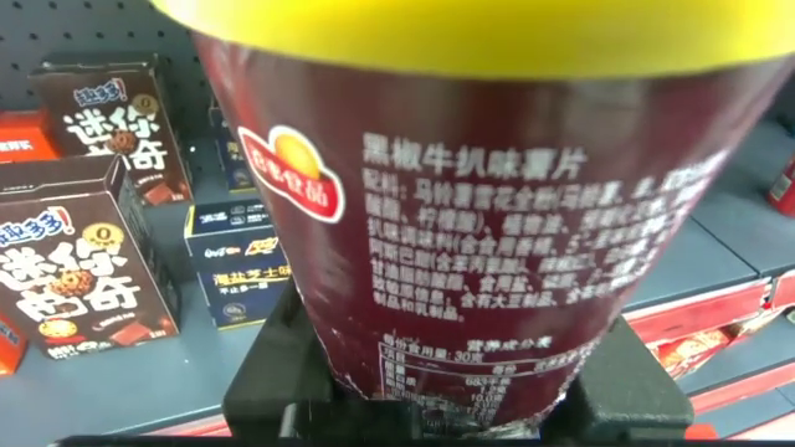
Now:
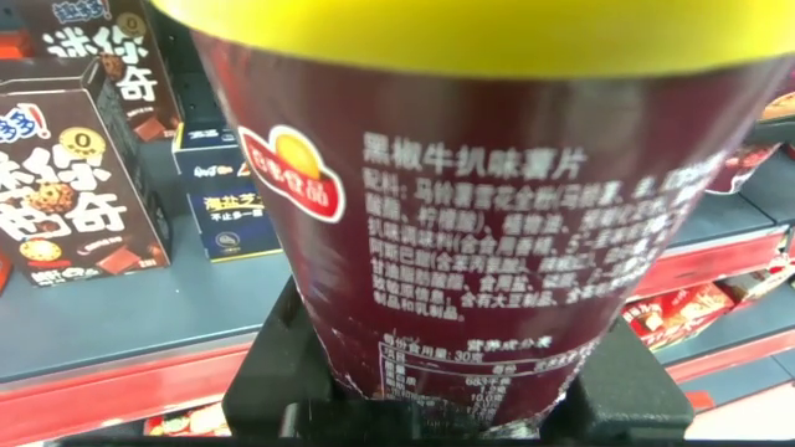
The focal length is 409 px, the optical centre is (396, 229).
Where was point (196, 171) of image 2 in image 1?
[207, 253]
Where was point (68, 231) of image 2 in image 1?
[85, 311]
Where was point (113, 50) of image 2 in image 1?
[127, 126]
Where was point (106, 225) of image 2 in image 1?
[120, 303]
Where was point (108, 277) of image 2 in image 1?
[120, 348]
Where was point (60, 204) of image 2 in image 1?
[79, 288]
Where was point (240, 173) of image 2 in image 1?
[247, 252]
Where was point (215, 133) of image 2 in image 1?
[224, 216]
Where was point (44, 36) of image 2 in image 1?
[64, 118]
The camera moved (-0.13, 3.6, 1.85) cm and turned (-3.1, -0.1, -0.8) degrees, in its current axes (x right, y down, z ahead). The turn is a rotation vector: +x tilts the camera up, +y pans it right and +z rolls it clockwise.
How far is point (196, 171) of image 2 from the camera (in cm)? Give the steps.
Match in image 1: (207, 253)
Lens distortion: small
Without the rotation = (207, 253) rotated by (3.1, 0.1, 0.8) degrees = (208, 228)
Shift in y = 228 - 171 = 57 px
Pixels from centre = 228 - 229 = -1 px
Depth = (focal length * move down - pixels from centre * move ahead) / shift = (409 * 3.6 - (-1) * 1.85) / 57 = (1472.4 - (-1.85)) / 57 = 1474.25 / 57 = 25.9 cm
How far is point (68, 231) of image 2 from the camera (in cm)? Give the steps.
Match in image 1: (85, 311)
Lens distortion: small
Without the rotation = (85, 311) rotated by (3.1, 0.1, 0.8) degrees = (88, 284)
Shift in y = 284 - 231 = 53 px
Pixels from centre = 284 - 229 = 55 px
Depth = (focal length * move down - pixels from centre * move ahead) / shift = (409 * 3.6 - 55 * 1.85) / 53 = (1472.4 - 101.75) / 53 = 1370.65 / 53 = 25.9 cm
